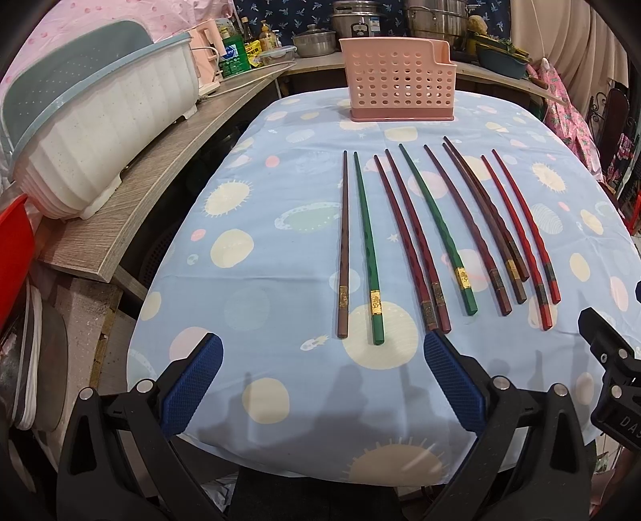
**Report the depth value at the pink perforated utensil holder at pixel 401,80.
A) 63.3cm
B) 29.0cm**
B

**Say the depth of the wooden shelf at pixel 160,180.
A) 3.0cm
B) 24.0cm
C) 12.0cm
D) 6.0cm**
B

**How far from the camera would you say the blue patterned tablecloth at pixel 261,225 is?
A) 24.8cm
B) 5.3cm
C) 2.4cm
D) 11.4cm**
A

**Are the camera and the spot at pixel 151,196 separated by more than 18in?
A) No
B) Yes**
A

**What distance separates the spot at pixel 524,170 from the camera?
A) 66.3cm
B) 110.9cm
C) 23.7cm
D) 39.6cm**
C

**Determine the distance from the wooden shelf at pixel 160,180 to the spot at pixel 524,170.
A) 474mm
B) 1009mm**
A

